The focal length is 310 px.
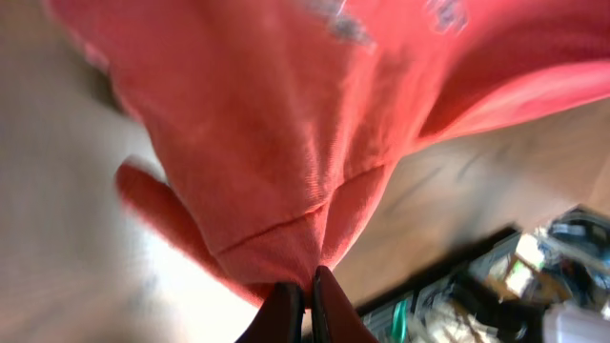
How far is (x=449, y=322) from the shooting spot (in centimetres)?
54.0

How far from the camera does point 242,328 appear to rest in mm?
363

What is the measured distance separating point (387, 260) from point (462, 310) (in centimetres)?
19.0

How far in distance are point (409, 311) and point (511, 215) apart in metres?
0.304

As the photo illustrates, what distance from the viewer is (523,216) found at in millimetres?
649

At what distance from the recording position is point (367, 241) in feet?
1.361

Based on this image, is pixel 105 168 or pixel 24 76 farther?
pixel 105 168

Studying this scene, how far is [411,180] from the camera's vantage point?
1.348ft

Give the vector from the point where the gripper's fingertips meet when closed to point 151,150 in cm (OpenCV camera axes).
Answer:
(-12.0, -5.1, 14.3)

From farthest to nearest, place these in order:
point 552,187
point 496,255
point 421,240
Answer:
point 552,187, point 496,255, point 421,240

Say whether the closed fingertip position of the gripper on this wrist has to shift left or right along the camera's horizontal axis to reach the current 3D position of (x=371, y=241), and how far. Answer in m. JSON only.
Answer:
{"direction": "right", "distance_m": 0.087}

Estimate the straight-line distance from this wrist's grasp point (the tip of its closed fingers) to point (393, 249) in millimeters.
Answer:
387

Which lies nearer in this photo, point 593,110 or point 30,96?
point 30,96

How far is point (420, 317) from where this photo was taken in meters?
0.513

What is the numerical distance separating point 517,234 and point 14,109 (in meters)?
0.763

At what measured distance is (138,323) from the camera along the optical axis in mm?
292

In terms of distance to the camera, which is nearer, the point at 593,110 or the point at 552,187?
the point at 593,110

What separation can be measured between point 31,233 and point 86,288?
6.4 centimetres

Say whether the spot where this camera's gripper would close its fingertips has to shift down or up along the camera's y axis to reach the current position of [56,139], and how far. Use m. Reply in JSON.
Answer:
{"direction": "up", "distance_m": 0.056}

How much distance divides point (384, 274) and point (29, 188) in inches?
16.82

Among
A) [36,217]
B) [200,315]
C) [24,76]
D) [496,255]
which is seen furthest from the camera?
[496,255]

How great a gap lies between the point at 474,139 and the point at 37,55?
482mm

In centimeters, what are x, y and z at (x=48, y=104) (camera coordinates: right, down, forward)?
(-16.7, -4.4, 19.7)

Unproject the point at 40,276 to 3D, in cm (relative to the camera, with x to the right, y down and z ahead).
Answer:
(-20.4, 8.0, 23.4)

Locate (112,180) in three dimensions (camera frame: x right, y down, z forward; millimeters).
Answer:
(-147, 6, 232)

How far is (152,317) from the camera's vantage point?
0.297m

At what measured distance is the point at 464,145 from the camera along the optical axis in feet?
1.443
